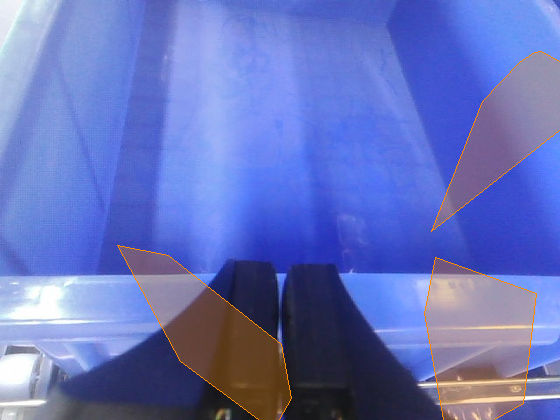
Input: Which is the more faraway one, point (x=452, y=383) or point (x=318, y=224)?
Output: Point (x=318, y=224)
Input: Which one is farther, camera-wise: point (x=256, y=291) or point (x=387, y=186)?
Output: Point (x=387, y=186)
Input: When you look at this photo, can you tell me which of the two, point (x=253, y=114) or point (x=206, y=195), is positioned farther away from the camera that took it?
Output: Point (x=253, y=114)
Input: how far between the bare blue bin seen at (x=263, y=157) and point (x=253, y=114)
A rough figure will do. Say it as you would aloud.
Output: Fifty-nine millimetres
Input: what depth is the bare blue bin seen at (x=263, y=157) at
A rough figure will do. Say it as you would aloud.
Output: Four hundred eight millimetres
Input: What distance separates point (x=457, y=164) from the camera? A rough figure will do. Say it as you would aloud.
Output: Four hundred thirteen millimetres
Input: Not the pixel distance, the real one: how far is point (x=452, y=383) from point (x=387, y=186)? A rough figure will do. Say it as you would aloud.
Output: One hundred eighty-six millimetres
